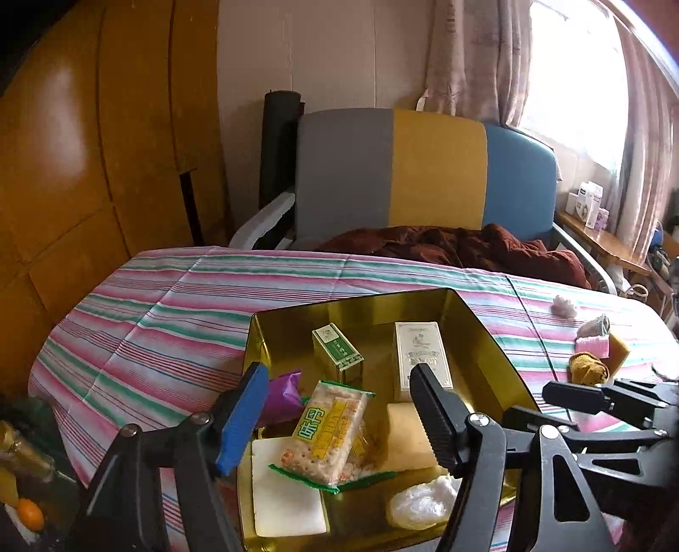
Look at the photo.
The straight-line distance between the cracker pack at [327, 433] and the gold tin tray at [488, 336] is 0.212 m.
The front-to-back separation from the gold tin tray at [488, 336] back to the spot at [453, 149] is 0.527 m.
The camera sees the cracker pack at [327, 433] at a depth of 0.196 m.
